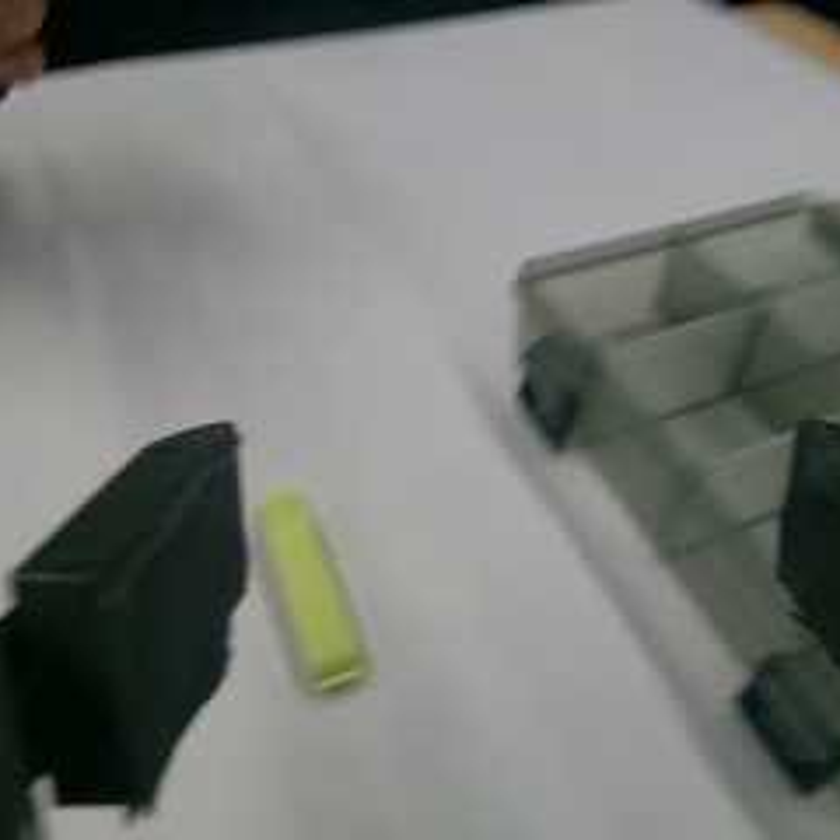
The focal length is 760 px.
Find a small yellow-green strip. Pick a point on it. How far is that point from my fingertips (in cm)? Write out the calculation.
Where the fingertips would meet: pixel (506, 478), depth ≈ 11.2 cm
Small yellow-green strip: pixel (327, 638), depth ≈ 19.7 cm
Forward = object depth − fingertip depth = 19.7 − 11.2 = 8.5 cm
Right of the fingertips ≈ -4.0 cm
Down from the fingertips ≈ 4.8 cm
Straight-line distance = √(forward² + right² + down²) = √(8.5² + (-4.0)² + 4.8²) = 10.5 cm
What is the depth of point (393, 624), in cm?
21.0
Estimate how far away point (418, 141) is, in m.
0.399
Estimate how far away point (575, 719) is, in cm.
19.2
